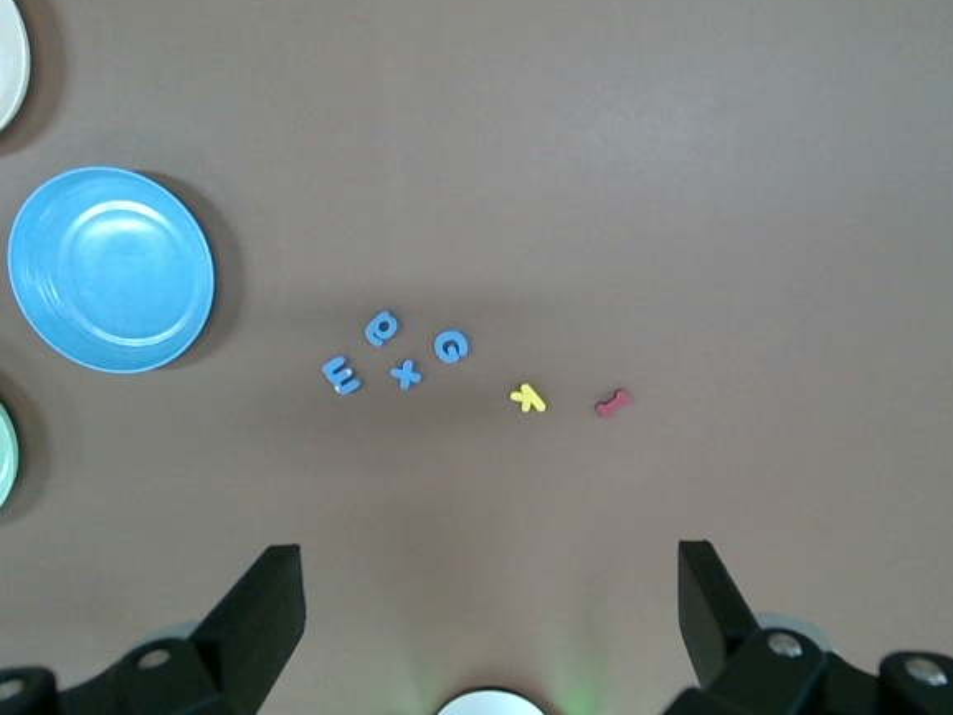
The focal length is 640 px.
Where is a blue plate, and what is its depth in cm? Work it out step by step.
Position in the image: (108, 253)
Opposite edges: (34, 193), (187, 346)
Apparent size = √((187 − 34)² + (346 − 193)²) = 216 px
True size ≈ 19.8 cm
Distance = focal length × true size ÷ apparent size = 640 × 19.8 ÷ 216 = 58.7 cm
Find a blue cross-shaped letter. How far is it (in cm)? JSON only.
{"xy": [408, 377], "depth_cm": 63.9}
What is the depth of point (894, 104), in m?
0.586
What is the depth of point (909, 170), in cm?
59.7
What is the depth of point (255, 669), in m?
0.124
